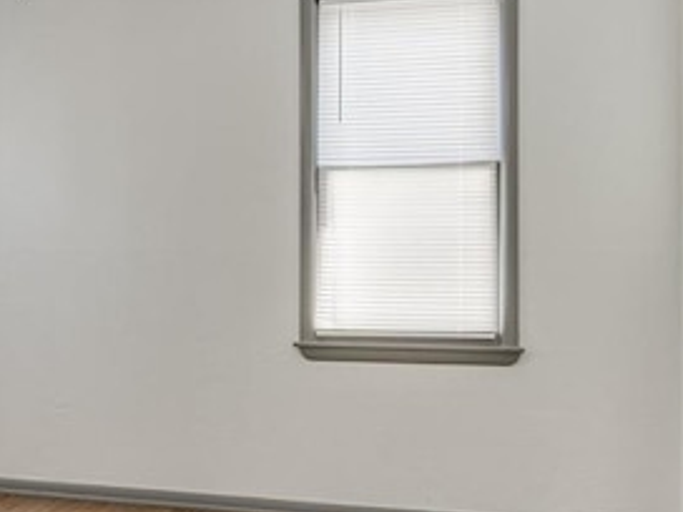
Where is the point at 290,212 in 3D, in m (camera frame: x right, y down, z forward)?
(-0.23, -0.19, 4.01)

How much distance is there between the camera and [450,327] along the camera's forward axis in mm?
3954

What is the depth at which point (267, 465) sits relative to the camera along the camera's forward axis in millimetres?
4020

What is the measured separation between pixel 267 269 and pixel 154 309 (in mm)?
549

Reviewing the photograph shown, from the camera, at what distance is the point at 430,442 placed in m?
3.94

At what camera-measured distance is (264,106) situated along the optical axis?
13.2 feet

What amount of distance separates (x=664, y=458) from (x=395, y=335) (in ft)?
3.66

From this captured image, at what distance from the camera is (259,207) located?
4026 millimetres

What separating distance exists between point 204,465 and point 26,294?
1145 millimetres

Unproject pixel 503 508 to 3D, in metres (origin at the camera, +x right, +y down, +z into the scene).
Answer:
(0.63, 1.02, 3.90)

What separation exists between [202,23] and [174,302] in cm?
124

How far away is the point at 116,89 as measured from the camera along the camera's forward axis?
4.10m

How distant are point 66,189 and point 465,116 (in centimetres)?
180

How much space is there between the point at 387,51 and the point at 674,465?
199 cm

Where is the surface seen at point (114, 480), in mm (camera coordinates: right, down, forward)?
(-1032, 1020, 4107)

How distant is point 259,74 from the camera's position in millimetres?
4016

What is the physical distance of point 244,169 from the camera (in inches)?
159

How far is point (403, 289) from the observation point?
13.1 ft
